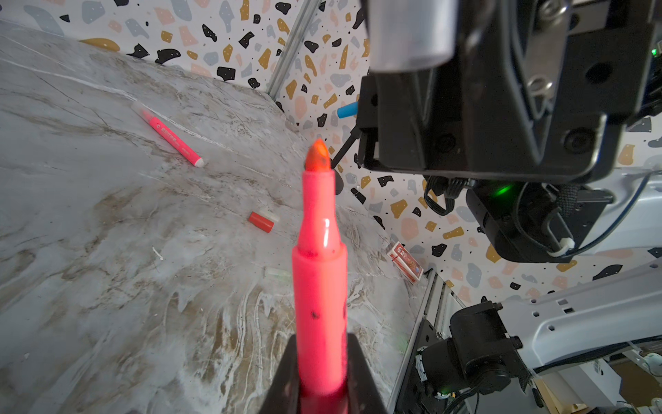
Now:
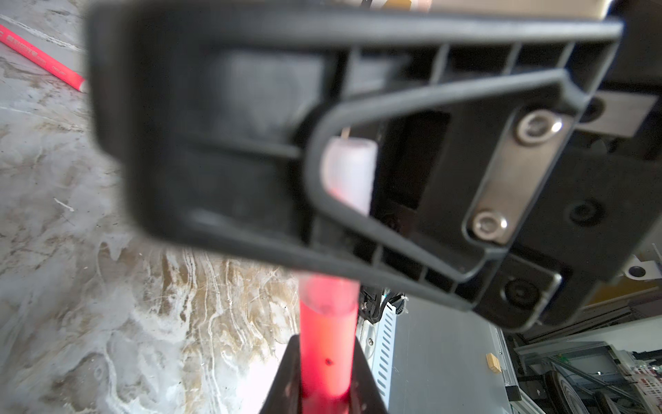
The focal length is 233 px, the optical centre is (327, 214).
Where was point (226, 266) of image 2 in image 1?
[273, 338]
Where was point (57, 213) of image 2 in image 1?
[150, 260]
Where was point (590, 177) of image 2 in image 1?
moved
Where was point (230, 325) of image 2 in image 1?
hidden
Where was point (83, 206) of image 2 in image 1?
[170, 257]
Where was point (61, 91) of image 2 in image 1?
[182, 165]
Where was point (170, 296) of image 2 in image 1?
[216, 361]
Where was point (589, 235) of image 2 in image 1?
moved
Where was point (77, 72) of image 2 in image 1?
[196, 152]
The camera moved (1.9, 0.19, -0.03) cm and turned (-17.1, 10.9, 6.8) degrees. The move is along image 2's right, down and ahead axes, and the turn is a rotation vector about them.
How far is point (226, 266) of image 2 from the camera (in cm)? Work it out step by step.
Match in image 1: (273, 338)
Lens distortion: small, but non-square pixels can throw off triangulation
Depth ≈ 29.2 cm
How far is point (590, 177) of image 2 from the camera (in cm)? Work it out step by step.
Match in image 1: it moved, so can't triangulate
Depth ≈ 5.7 cm
